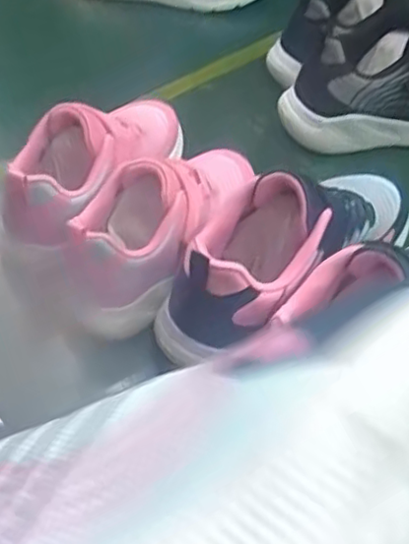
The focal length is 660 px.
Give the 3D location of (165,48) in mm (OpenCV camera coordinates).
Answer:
(-49, -279, 841)

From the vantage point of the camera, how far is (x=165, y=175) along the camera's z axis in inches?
16.84

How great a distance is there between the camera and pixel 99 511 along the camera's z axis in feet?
0.388

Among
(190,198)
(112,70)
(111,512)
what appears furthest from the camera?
(112,70)

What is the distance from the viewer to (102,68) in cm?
87.5

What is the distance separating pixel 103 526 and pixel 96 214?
0.351 m

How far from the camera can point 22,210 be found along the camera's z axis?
442 mm

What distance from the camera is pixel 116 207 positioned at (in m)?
0.454

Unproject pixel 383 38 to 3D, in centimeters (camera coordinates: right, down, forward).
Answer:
(15.5, -20.1, 58.6)

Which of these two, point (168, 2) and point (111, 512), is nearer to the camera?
point (111, 512)

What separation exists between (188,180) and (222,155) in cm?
8.0

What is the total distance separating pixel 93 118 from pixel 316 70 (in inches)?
8.34

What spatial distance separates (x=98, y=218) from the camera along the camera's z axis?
1.494ft

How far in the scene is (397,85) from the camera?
0.554m

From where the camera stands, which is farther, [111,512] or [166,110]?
[166,110]

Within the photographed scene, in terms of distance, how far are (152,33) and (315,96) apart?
1.054ft

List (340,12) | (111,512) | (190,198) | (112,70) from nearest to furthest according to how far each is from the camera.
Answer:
(111,512) < (190,198) < (340,12) < (112,70)

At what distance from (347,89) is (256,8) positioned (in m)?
0.301

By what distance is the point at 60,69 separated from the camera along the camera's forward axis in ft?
2.874

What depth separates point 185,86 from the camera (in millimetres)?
656

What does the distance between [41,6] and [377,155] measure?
44.5 centimetres

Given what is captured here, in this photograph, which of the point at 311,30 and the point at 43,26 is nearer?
the point at 311,30

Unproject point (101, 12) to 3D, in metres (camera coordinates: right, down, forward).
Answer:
(-0.119, -0.299, 0.776)
